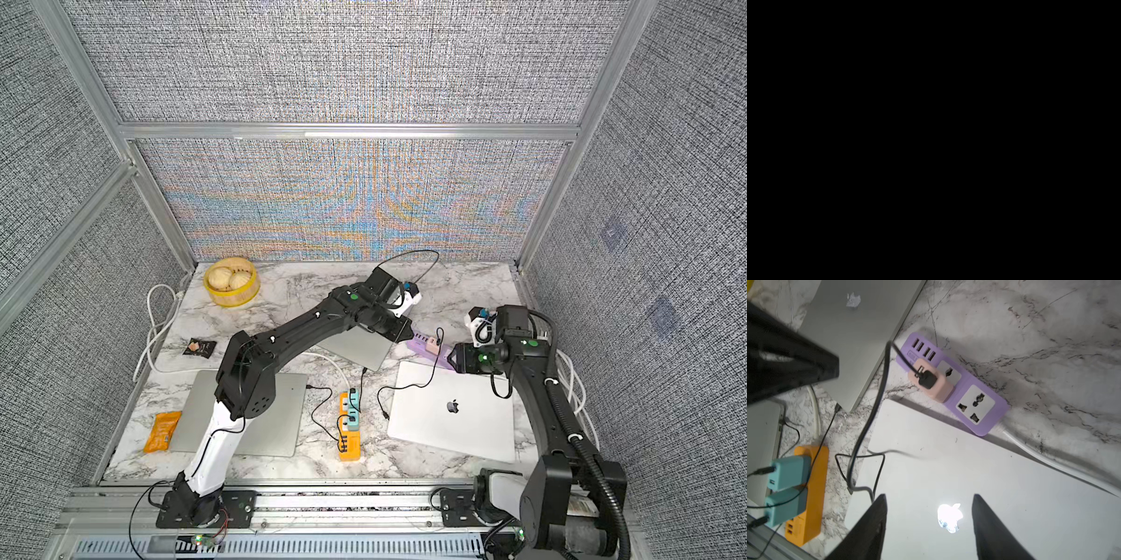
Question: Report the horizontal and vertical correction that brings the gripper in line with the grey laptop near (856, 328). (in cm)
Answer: left by 13.3 / up by 9.3

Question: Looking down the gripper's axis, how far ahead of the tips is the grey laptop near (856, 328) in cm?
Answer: 25.1

